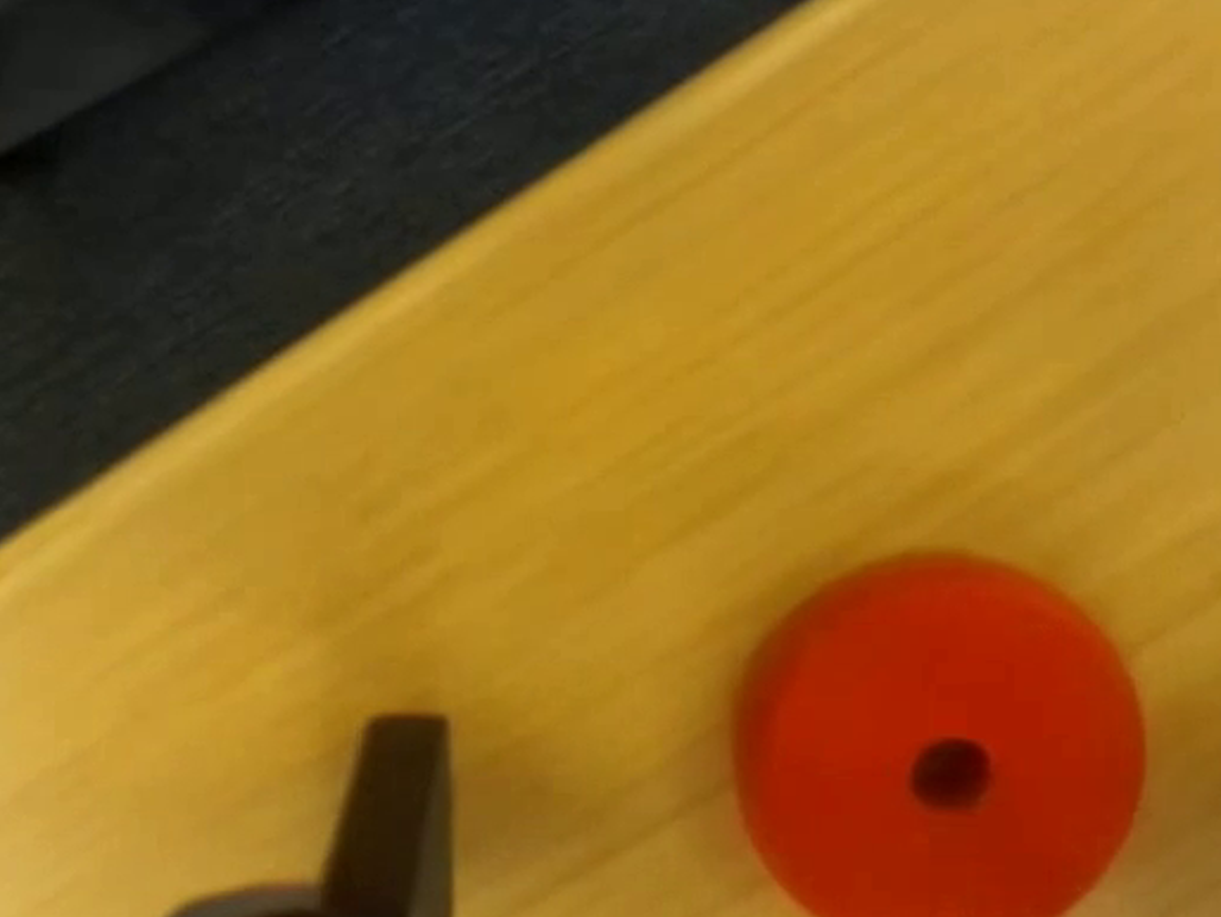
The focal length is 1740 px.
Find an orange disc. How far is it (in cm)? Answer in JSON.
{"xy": [939, 728], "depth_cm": 15.5}
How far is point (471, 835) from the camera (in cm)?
16.6
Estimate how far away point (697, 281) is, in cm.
15.7
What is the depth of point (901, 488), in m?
0.161
